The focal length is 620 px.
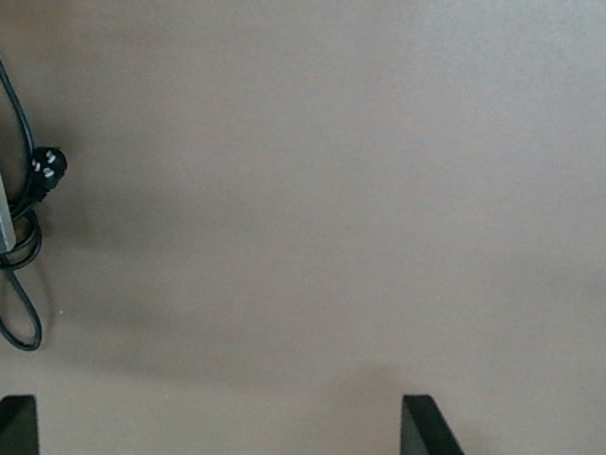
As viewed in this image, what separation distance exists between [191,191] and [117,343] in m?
0.19

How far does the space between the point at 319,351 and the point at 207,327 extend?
0.397 ft

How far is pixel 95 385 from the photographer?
686 millimetres

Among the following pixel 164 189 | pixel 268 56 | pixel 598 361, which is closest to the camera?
pixel 268 56

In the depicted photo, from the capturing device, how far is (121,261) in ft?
2.11

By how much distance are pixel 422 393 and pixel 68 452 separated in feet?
1.31

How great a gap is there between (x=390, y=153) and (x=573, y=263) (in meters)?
0.22

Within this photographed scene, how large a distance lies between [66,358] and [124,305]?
9.3 cm

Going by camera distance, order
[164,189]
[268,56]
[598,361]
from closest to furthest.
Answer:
[268,56]
[164,189]
[598,361]

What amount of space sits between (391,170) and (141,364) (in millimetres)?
337

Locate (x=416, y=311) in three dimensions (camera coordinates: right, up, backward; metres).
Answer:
(0.116, -0.086, -0.654)

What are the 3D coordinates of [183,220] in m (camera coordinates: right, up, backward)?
(-0.121, 0.008, -0.628)

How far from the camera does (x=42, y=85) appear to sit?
59.2 centimetres

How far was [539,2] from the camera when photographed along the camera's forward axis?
1.843ft

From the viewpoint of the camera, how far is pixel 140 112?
1.959ft

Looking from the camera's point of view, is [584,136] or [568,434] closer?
[584,136]

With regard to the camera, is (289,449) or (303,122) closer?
(303,122)

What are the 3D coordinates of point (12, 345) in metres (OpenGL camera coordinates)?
(-0.316, -0.128, -0.675)

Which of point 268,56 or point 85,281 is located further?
point 85,281

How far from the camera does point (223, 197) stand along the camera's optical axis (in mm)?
620

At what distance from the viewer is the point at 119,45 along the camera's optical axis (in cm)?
57.7

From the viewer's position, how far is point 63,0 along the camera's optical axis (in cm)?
56.7

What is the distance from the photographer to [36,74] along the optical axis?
0.59 meters
